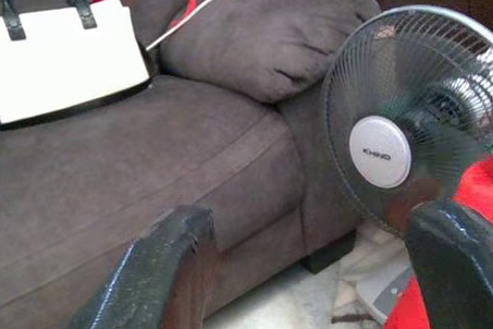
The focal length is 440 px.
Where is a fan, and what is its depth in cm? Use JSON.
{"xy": [409, 114], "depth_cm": 60.7}
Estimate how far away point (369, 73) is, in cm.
60.7
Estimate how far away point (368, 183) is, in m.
0.63
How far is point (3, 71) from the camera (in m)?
0.78
